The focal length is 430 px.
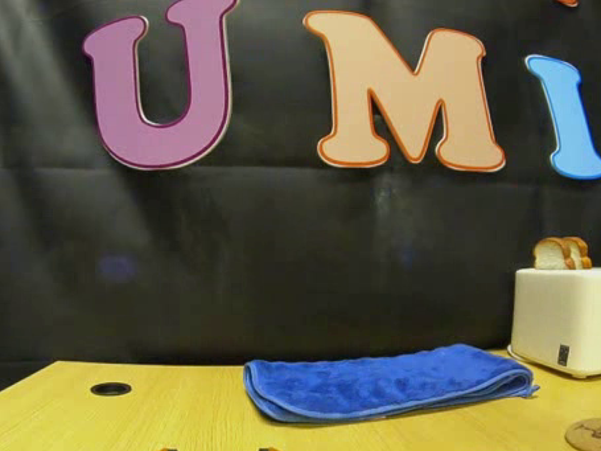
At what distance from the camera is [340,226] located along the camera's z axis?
2.129 feet

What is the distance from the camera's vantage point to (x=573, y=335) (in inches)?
18.61

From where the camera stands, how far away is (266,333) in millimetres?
630

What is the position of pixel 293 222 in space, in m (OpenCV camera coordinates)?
(-0.009, -0.005, 0.642)

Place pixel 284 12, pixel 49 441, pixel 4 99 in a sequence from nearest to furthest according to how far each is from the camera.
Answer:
pixel 49 441 → pixel 4 99 → pixel 284 12

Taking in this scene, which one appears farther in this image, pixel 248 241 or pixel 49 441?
pixel 248 241

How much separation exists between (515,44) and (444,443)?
0.817m

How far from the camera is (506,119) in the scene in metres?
0.695

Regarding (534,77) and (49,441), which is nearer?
(49,441)

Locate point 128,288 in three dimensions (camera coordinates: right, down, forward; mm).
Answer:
(-265, 110, 608)

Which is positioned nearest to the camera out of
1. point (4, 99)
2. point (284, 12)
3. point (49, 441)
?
point (49, 441)

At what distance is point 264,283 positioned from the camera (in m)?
0.632

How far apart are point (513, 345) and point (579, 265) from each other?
212 millimetres

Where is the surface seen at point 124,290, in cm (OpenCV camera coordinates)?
(-27.1, 11.2, 60.7)

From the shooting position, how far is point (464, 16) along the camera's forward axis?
712mm

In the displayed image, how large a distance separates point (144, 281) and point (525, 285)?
2.035ft

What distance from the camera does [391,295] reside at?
0.652 metres

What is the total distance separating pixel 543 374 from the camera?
1.667 feet

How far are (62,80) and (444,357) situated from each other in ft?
2.544

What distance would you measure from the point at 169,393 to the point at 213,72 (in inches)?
19.80

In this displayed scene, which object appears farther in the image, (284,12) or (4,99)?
(284,12)

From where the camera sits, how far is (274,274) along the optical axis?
634 millimetres

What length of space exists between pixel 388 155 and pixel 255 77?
0.254 metres
